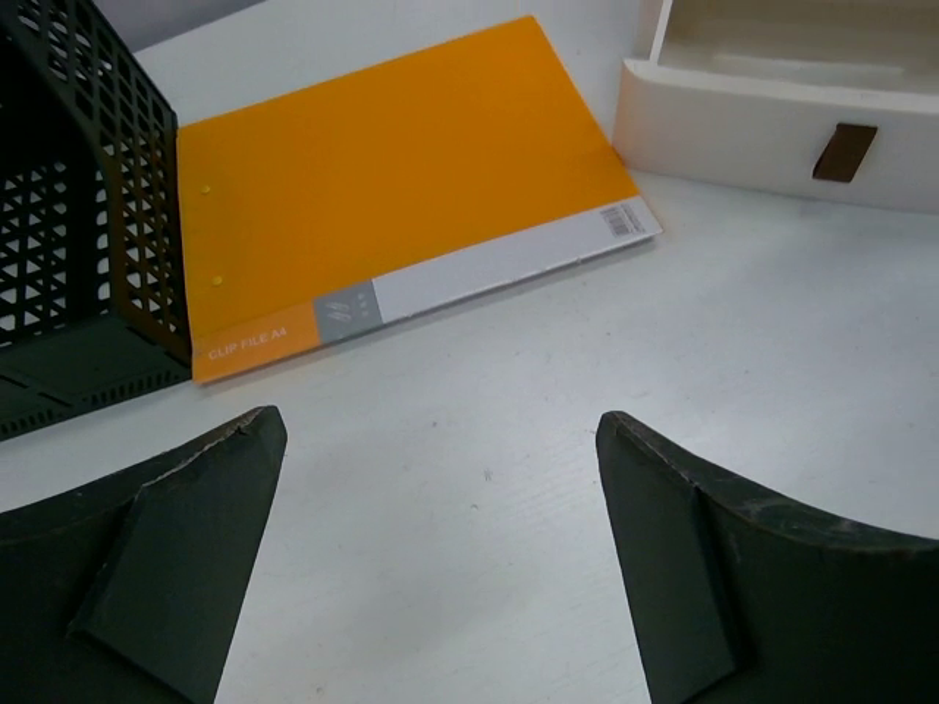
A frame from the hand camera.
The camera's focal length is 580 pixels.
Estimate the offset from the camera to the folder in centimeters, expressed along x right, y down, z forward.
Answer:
(-7.1, -11.2, 41.3)
